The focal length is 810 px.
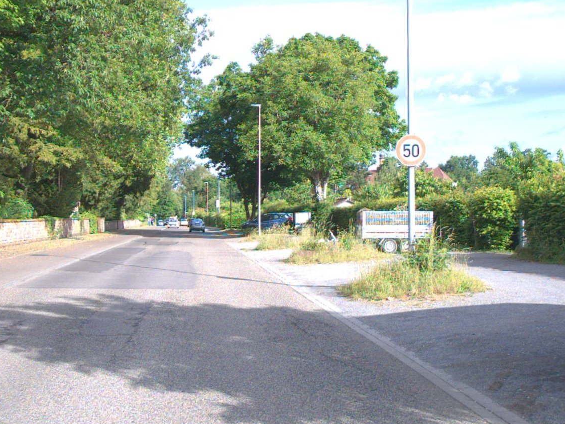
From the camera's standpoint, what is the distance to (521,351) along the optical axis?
8292mm

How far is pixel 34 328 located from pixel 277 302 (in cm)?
491

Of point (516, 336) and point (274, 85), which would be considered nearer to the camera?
point (516, 336)

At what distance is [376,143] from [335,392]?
61.4 metres

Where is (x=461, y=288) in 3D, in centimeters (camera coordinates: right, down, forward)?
(309, 127, 1428)

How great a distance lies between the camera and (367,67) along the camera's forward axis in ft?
189

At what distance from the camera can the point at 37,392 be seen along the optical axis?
6.12 m

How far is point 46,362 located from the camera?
7.37 metres

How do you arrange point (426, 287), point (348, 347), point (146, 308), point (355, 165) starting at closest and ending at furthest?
point (348, 347), point (146, 308), point (426, 287), point (355, 165)

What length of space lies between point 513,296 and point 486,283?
1.97 m

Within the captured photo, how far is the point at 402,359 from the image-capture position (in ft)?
26.3

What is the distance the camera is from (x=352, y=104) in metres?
54.2

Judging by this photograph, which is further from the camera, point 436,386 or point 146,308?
point 146,308

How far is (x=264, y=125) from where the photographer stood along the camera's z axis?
5520 cm

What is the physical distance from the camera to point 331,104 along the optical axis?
54754 millimetres

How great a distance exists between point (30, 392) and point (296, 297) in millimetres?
8534

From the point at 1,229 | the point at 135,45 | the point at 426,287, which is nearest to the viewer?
the point at 426,287

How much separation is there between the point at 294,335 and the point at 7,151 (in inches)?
1402

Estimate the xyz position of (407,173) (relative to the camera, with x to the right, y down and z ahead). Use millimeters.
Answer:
(6944, -2047, 45894)

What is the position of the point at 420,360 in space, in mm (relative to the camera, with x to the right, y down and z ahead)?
(1371, 1418, 8172)

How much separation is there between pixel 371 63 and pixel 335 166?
1166 cm

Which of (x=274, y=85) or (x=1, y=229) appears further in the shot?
(x=274, y=85)

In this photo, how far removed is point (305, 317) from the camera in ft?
37.5
